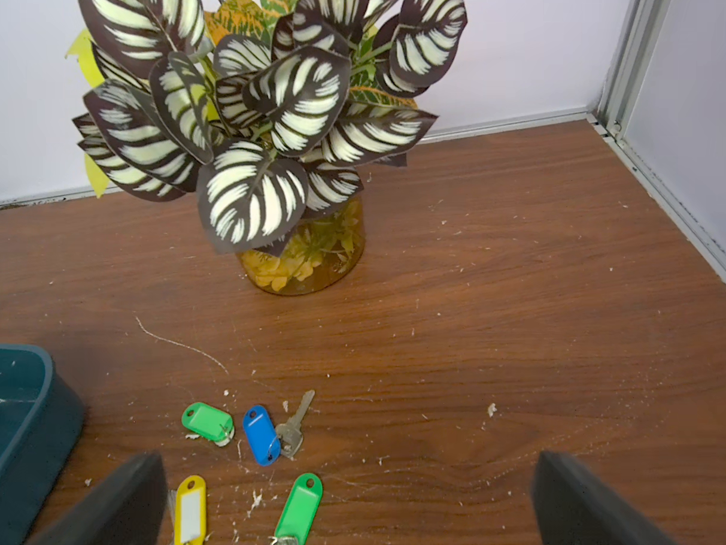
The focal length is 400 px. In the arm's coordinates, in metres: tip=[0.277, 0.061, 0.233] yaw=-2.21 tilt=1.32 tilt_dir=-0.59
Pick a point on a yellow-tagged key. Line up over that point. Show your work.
Yellow-tagged key: at (192, 490)
Spot straight below the gripper: below the picture
Offset right in the picture: about -0.154 m
Offset up in the picture: about 0.080 m
Picture right, in the arm's axes = (cos(yaw), sin(yaw)) = (cos(-2.21), sin(-2.21)) = (-0.597, -0.803)
Picture up, in the arm's axes = (-sin(yaw), cos(yaw)) = (0.803, -0.597)
Move = offset right * picture right + offset up * picture up = -0.154 * (-0.597, -0.803) + 0.080 * (0.803, -0.597) = (0.156, 0.076) m
New position = tip + move = (0.277, 0.061) + (0.156, 0.076) = (0.433, 0.137) m
Distance to move = sqrt(0.156^2 + 0.076^2) = 0.174 m
Lined up before moving (within 0.02 m)? 0.174 >= 0.02, so no
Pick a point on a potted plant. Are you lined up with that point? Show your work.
Potted plant: at (244, 101)
Spot straight below the gripper: below the picture
Offset right in the picture: about -0.044 m
Offset up in the picture: about 0.165 m
Picture right, in the arm's axes = (cos(yaw), sin(yaw)) = (cos(-2.21), sin(-2.21)) = (-0.597, -0.803)
Picture up, in the arm's axes = (-sin(yaw), cos(yaw)) = (0.803, -0.597)
Move = offset right * picture right + offset up * picture up = -0.044 * (-0.597, -0.803) + 0.165 * (0.803, -0.597) = (0.159, -0.063) m
New position = tip + move = (0.277, 0.061) + (0.159, -0.063) = (0.436, -0.002) m
Distance to move = sqrt(0.159^2 + (-0.063)^2) = 0.171 m
Lined up (within 0.02 m)? 0.171 >= 0.02, so no
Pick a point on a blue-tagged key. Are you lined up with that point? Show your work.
Blue-tagged key: at (264, 440)
Spot straight below the gripper: below the picture
Offset right in the picture: about -0.101 m
Offset up in the picture: about 0.112 m
Picture right, in the arm's axes = (cos(yaw), sin(yaw)) = (cos(-2.21), sin(-2.21)) = (-0.597, -0.803)
Picture up, in the arm's axes = (-sin(yaw), cos(yaw)) = (0.803, -0.597)
Move = offset right * picture right + offset up * picture up = -0.101 * (-0.597, -0.803) + 0.112 * (0.803, -0.597) = (0.150, 0.014) m
New position = tip + move = (0.277, 0.061) + (0.150, 0.014) = (0.427, 0.075) m
Distance to move = sqrt(0.150^2 + 0.014^2) = 0.151 m
Lined up (within 0.02 m)? 0.151 >= 0.02, so no
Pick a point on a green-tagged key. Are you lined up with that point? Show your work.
Green-tagged key: at (204, 420)
Spot straight below the gripper: below the picture
Offset right in the picture: about -0.156 m
Offset up in the picture: about 0.131 m
Picture right, in the arm's axes = (cos(yaw), sin(yaw)) = (cos(-2.21), sin(-2.21)) = (-0.597, -0.803)
Picture up, in the arm's axes = (-sin(yaw), cos(yaw)) = (0.803, -0.597)
Move = offset right * picture right + offset up * picture up = -0.156 * (-0.597, -0.803) + 0.131 * (0.803, -0.597) = (0.198, 0.047) m
New position = tip + move = (0.277, 0.061) + (0.198, 0.047) = (0.475, 0.108) m
Distance to move = sqrt(0.198^2 + 0.047^2) = 0.204 m
Lined up (within 0.02 m)? 0.204 >= 0.02, so no
